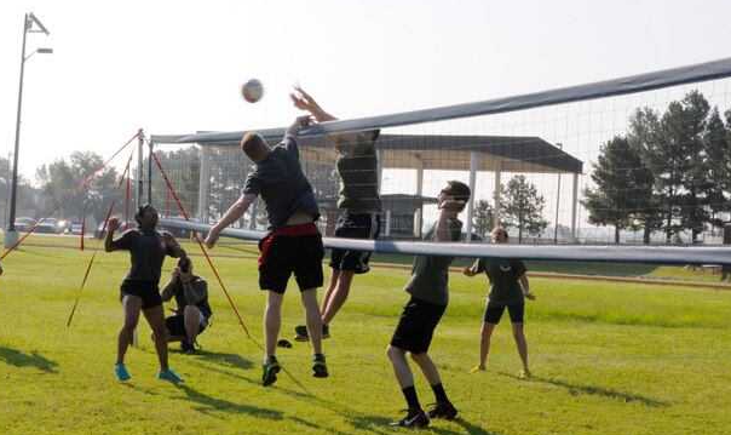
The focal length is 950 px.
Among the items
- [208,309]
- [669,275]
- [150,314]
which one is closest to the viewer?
[150,314]

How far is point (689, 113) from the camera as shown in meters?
8.25

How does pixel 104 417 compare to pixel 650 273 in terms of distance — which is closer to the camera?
pixel 104 417

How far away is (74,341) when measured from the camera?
13341 mm

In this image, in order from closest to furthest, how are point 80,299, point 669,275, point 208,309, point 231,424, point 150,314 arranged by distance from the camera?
point 231,424 < point 150,314 < point 208,309 < point 80,299 < point 669,275

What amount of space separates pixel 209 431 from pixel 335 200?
4534mm

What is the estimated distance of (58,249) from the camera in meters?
46.4

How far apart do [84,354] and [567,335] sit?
9.07 m

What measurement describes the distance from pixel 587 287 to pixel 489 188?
21.9m

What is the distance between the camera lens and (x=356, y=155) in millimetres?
10438

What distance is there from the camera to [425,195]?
1059 cm

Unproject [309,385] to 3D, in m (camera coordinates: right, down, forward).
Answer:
(-0.61, 1.84, 10.51)

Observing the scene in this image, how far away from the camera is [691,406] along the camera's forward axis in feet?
33.3

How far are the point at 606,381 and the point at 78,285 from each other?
1578 centimetres

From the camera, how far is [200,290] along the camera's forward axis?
13.1 m

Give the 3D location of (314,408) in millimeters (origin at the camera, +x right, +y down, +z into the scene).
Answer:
(-490, 1832, 9182)

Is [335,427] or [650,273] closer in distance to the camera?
[335,427]

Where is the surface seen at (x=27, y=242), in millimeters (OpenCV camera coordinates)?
(-18662, 1399, 53557)

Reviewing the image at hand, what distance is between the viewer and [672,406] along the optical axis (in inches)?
398

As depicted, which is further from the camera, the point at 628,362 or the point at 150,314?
the point at 628,362

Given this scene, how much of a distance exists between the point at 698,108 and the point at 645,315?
14158 millimetres

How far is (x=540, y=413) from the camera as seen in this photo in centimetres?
943

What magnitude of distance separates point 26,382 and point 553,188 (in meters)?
5.62
